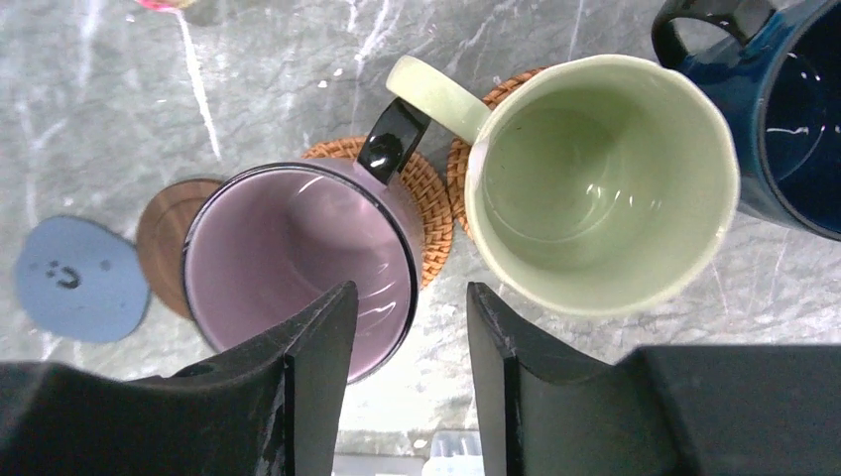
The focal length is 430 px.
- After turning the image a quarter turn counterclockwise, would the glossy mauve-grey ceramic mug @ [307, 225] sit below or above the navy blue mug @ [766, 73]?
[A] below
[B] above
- A
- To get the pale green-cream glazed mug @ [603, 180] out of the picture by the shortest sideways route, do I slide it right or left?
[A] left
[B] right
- B
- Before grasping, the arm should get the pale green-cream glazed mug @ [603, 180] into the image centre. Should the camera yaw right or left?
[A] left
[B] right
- B
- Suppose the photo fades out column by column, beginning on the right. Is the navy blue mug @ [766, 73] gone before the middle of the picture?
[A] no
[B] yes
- B
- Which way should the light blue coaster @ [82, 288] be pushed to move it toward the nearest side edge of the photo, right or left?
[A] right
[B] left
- B
